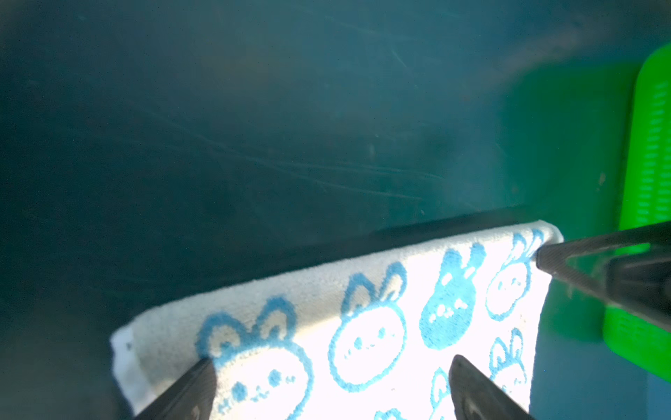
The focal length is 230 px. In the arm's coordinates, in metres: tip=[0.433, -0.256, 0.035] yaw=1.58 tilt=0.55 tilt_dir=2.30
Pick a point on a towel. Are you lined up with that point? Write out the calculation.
Towel: pixel (339, 340)
Where the gripper would land: (316, 331)
Offset right in the image: about 0.012 m
Offset up in the image: about -0.007 m
Image right, in the arm's axes = (cos(yaw), sin(yaw)) = (cos(1.58), sin(1.58)) = (-0.009, 1.000)
Image up, in the arm's axes = (-sin(yaw), cos(yaw)) = (-1.000, -0.009)
Move = offset right * image right + offset up * image up = 0.012 * (-0.009, 1.000) + (-0.007) * (-1.000, -0.009) = (0.007, 0.012) m
New position = tip + move = (0.433, -0.256) + (0.007, 0.012) = (0.440, -0.244) m
Length of the move = sqrt(0.007^2 + 0.012^2) = 0.014 m
Lined up (within 0.02 m)? 0.014 < 0.02, so yes
